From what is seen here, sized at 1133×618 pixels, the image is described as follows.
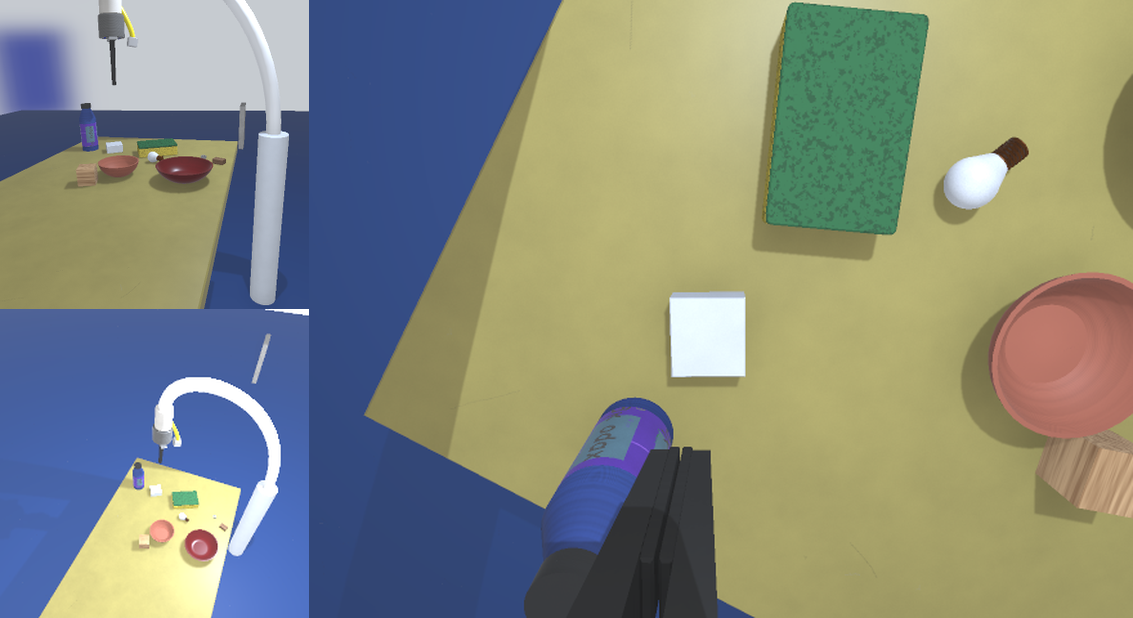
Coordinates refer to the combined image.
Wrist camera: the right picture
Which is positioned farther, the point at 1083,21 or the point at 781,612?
the point at 781,612

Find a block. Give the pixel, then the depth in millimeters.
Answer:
(707,333), 278 millimeters

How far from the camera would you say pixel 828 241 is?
29.0cm

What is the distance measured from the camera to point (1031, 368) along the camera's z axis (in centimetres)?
30.0

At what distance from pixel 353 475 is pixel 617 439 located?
1049 mm

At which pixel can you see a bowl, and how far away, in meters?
(1066, 356), 0.298 meters

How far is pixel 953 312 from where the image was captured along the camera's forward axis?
0.977 ft

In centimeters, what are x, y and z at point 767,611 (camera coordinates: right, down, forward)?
(3.3, 21.3, 34.0)

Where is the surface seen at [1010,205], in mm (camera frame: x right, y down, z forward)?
(170, -61, 285)

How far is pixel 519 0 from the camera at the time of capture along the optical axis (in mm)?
813

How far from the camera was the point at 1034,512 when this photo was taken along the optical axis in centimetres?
32.4

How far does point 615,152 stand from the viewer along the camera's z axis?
0.920ft

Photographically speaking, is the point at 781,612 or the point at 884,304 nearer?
the point at 884,304

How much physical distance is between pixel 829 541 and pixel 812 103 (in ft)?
0.909

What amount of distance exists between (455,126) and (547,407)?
2.476 ft

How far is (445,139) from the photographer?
0.858 m

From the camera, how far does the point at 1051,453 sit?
12.12 inches

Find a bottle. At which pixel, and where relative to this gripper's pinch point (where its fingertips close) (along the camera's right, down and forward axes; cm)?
(593,501), offset (-4.6, 4.6, 9.7)

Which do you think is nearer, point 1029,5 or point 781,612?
point 1029,5

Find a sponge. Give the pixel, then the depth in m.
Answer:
(842, 117), 0.246 m

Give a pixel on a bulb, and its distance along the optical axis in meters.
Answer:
[983, 174], 0.255 meters

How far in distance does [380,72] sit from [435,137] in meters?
0.135
